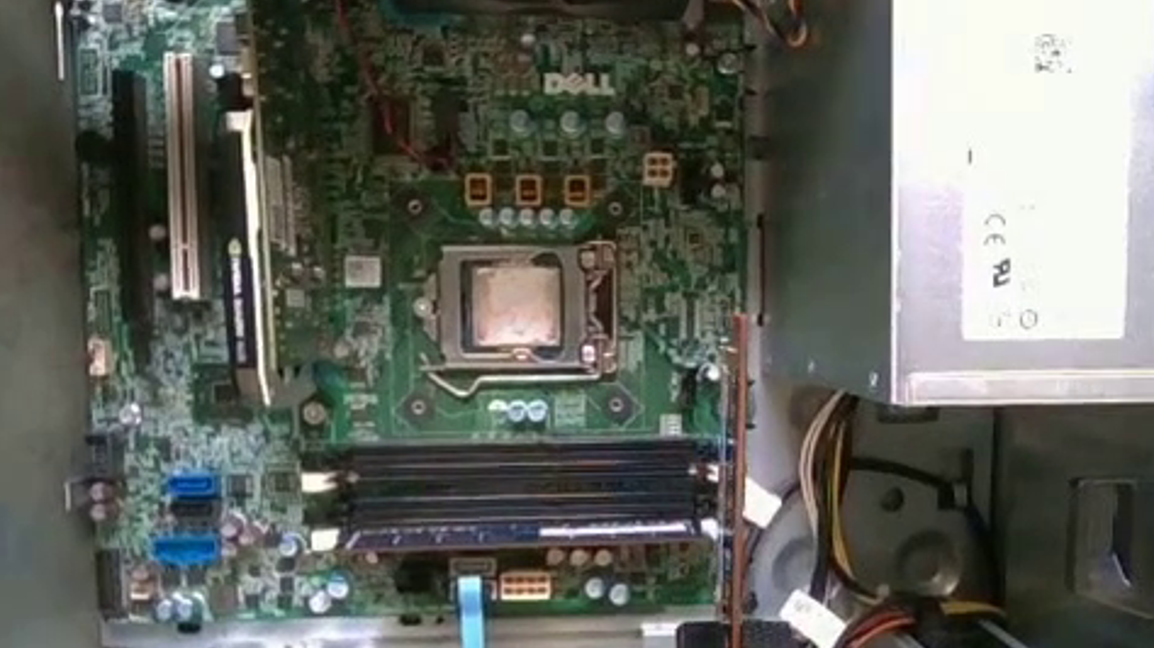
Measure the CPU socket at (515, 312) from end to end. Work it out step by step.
Actual size ≈ 7.2 cm
Edges: (425, 316), (614, 309)
Apparent size = sqrt((614 - 425)^2 + (316 - 309)^2) = 189 px
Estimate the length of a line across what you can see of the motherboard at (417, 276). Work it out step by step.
Actual size ≈ 24.5 cm
Edges: (86, 276), (741, 276)
Apparent size = 741 - 86 = 655 px
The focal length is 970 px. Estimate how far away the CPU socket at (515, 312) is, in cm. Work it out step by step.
Depth = focal length * actual size / apparent size = 970 * 7.2 / 189 = 37.0 cm
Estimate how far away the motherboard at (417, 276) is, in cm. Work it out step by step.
Depth = focal length * actual size / apparent size = 970 * 24.5 / 655 = 36.3 cm
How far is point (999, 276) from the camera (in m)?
0.239
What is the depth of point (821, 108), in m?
0.296
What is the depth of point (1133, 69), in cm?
23.8
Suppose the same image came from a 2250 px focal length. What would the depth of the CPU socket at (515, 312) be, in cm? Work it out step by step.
Depth = focal length * actual size / apparent size = 2250 * 7.2 / 189 = 85.7 cm
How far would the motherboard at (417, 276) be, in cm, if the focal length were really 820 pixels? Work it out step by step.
Depth = focal length * actual size / apparent size = 820 * 24.5 / 655 = 30.7 cm
